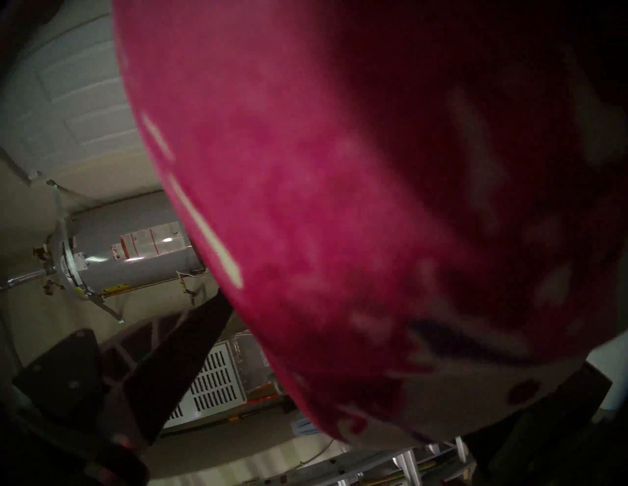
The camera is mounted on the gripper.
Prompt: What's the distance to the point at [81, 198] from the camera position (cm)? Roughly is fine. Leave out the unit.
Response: 135

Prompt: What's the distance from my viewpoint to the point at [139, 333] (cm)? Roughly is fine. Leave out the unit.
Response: 7

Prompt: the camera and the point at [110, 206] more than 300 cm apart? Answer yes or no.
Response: No

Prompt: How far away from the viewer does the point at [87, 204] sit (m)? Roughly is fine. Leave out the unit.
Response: 1.42

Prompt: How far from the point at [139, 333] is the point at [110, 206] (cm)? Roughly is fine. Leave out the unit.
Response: 194

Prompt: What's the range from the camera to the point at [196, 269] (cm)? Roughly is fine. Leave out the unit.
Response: 160

